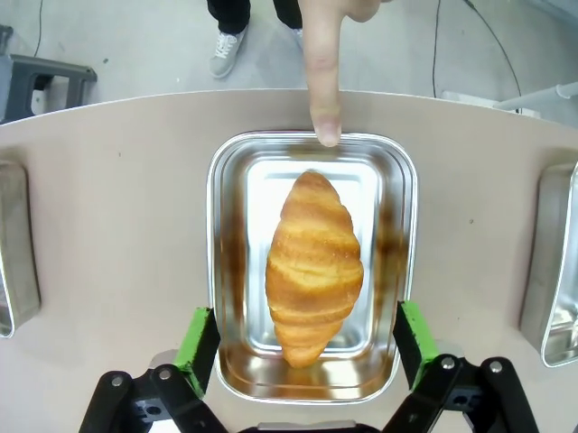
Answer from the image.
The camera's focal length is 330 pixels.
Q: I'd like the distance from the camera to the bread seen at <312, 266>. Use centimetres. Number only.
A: 20.6
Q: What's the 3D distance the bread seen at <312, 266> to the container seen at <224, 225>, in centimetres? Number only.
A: 6.6
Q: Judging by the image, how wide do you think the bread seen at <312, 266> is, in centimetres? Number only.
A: 6.5
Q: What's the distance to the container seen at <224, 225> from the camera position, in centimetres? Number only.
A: 21.8
